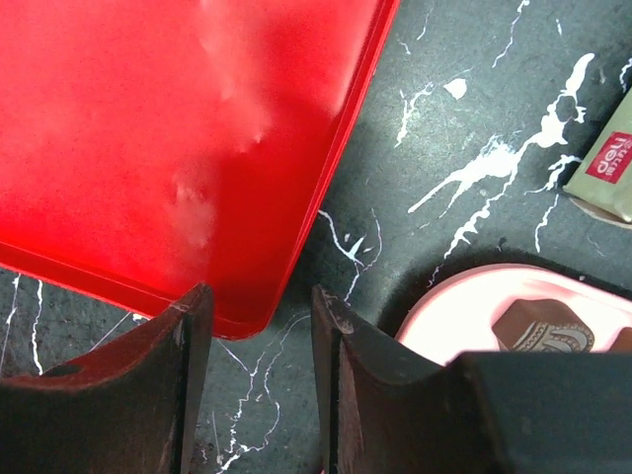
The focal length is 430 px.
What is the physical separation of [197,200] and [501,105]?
98mm

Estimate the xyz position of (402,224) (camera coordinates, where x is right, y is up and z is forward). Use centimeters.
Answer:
(2.8, 0.4, 14.3)

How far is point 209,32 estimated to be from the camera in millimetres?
122

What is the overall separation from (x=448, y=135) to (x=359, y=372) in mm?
88

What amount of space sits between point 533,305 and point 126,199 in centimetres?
13.9

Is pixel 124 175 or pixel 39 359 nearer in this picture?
pixel 124 175

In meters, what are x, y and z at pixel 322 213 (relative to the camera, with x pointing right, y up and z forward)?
(0.002, 0.008, 0.142)

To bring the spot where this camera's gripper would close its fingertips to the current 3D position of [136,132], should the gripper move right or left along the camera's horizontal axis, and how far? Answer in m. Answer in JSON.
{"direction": "left", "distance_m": 0.037}

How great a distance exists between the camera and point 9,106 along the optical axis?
130mm

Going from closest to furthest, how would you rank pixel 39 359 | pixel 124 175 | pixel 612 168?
pixel 612 168 → pixel 124 175 → pixel 39 359

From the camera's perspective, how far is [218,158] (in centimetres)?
13.5

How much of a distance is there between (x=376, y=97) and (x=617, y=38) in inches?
2.56

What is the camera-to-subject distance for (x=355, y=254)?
147 mm

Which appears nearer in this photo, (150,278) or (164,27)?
(164,27)

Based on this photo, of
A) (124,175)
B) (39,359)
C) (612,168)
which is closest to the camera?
(612,168)

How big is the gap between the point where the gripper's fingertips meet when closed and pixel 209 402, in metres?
0.060

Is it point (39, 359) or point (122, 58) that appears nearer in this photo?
point (122, 58)

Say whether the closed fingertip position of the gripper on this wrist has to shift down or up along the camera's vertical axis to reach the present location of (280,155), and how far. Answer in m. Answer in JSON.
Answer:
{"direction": "up", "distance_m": 0.045}

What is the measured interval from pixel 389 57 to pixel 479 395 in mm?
111

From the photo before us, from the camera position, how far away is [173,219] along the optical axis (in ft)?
0.468

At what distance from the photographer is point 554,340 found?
13.6 cm

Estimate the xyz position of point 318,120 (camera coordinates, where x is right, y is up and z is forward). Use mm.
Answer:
(0, 35, 130)

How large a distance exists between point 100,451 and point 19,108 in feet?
0.404

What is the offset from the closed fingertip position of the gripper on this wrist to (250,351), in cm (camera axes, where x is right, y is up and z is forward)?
(-0.6, -2.5, 1.5)

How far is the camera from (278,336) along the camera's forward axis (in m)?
0.160

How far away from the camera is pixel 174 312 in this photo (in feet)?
0.353

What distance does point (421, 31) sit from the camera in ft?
0.401
